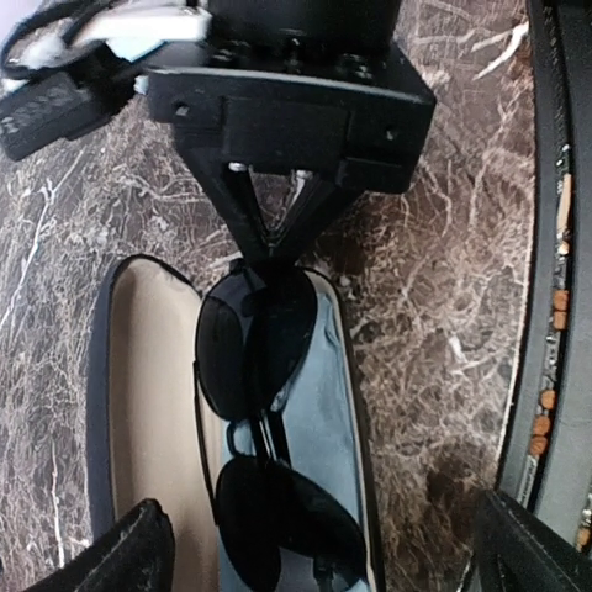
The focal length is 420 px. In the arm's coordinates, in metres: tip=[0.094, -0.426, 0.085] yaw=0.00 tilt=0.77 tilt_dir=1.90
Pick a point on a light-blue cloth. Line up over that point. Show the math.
Light-blue cloth: pixel (318, 419)
Going straight down, the gripper lands at: (371, 487)
Gap right in the image ≈ -0.019 m
Gap up in the image ≈ 0.027 m
Image right, in the arm's axes = (cos(yaw), sin(yaw)) = (cos(0.00), sin(0.00)) = (1.000, 0.000)
Image up, in the arm's axes = (-sin(yaw), cos(yaw)) = (0.000, 1.000)
Move = gap right × image right + gap up × image up = -0.019 × (1.000, 0.000) + 0.027 × (0.000, 1.000) = (-0.019, 0.027) m
Goal = tip + move = (0.094, -0.426) + (-0.019, 0.027) = (0.075, -0.399) m
Distance to move = √((-0.019)² + 0.027²) = 0.033 m
Lined up before moving (within 0.02 m)? 0.033 ≥ 0.02, so no
